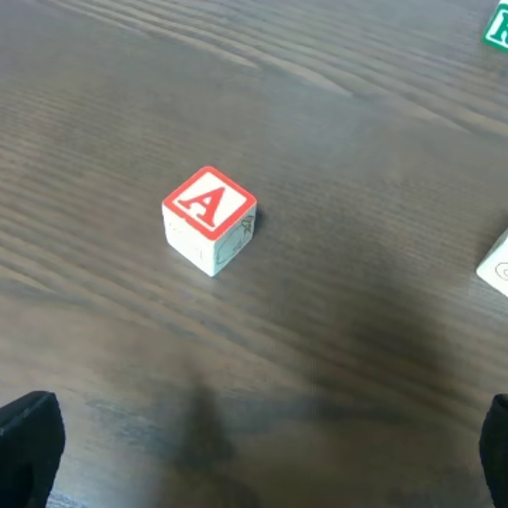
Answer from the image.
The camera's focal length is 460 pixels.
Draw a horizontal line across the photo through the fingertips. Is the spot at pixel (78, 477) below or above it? below
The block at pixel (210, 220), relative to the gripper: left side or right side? left
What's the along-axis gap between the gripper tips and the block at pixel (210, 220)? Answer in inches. 4.2 in
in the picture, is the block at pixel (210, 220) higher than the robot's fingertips yes
